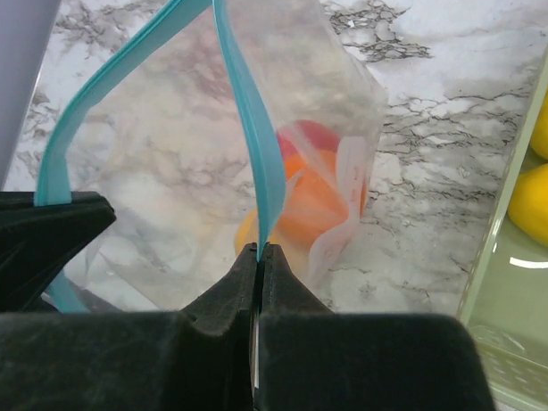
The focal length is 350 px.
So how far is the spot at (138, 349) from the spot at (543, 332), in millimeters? About 354 millimeters apart.
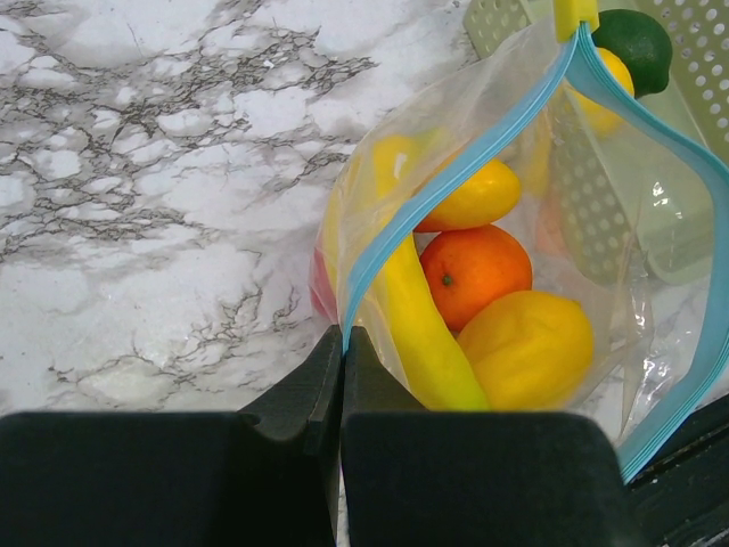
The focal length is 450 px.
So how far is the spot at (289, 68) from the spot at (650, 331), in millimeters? About 380 millimeters apart.
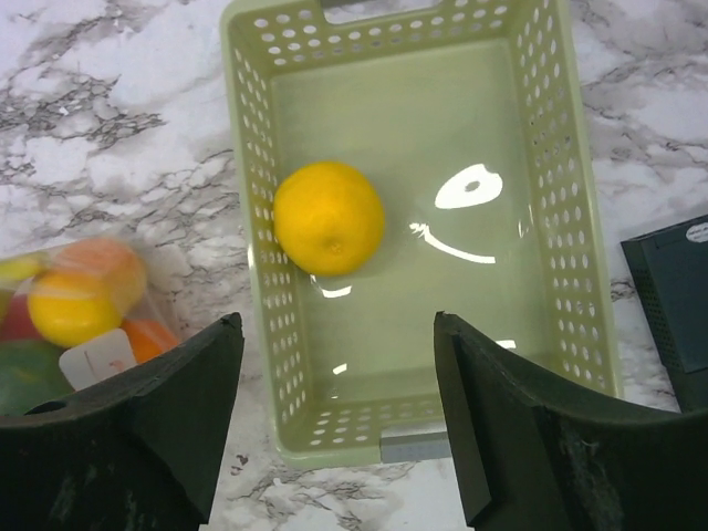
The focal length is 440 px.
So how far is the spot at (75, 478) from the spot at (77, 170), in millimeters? About 379 millimeters apart.
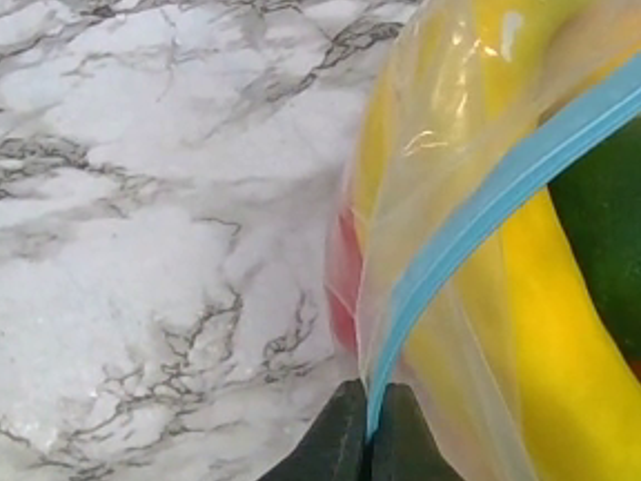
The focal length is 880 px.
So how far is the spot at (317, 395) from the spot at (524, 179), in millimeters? About 211 millimeters apart.
